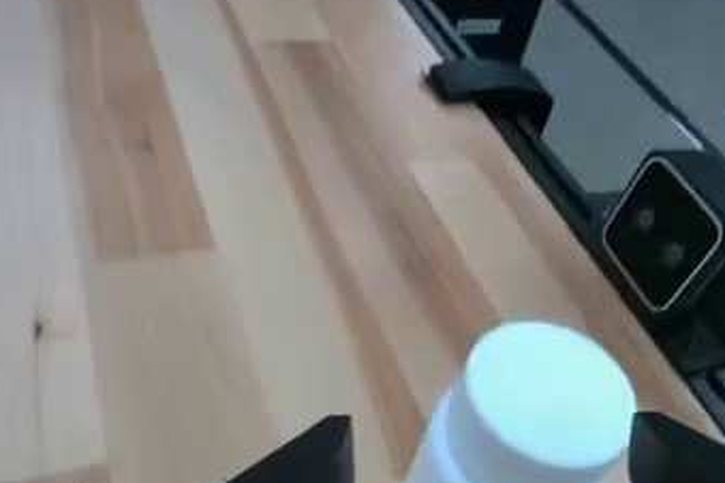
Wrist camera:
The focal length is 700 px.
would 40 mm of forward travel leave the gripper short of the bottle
No.
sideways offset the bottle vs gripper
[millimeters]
Right by 7 mm.
